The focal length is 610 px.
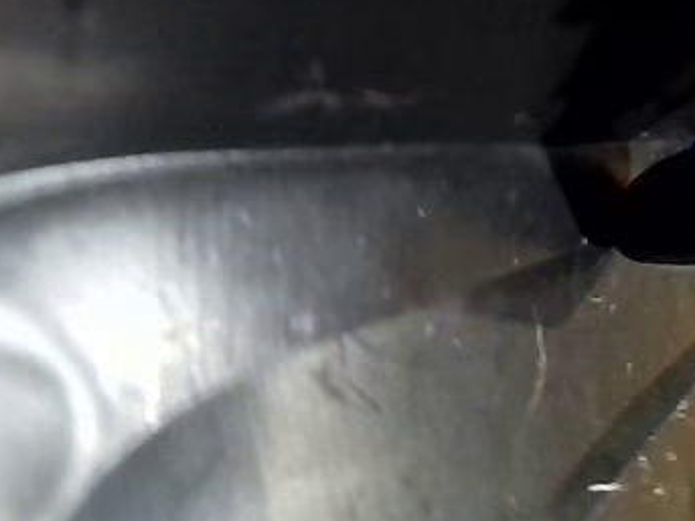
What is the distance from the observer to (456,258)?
0.360 ft

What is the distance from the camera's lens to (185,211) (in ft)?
0.242

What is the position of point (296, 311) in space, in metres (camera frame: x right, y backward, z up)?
(-0.006, -0.078, -0.006)

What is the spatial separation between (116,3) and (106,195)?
2.5 cm

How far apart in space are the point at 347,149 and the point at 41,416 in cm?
6.2

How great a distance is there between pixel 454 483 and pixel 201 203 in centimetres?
5.0

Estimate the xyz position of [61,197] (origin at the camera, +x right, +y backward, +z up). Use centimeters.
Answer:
(-4.1, -9.8, 0.8)

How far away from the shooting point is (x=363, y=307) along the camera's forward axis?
8.8 centimetres

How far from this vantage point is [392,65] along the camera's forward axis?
11.0cm

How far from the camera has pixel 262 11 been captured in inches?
3.15

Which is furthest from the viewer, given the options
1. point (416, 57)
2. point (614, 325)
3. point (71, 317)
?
point (614, 325)

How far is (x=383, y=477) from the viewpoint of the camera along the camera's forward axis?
0.078 meters

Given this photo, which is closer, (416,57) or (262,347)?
(262,347)

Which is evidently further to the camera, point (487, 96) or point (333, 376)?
point (487, 96)

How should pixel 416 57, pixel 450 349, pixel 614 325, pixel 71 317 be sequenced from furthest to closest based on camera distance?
pixel 614 325 > pixel 416 57 > pixel 450 349 > pixel 71 317

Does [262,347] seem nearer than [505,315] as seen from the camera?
Yes

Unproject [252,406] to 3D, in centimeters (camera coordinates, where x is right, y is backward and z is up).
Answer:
(-1.1, -7.1, -1.7)

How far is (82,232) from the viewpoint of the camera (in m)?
0.096

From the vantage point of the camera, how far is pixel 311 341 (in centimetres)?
7.7

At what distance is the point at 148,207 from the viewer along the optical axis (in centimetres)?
7.2

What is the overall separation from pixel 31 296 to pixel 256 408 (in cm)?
2.5

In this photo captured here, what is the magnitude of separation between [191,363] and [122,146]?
2.4 centimetres

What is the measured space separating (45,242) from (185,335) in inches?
1.44
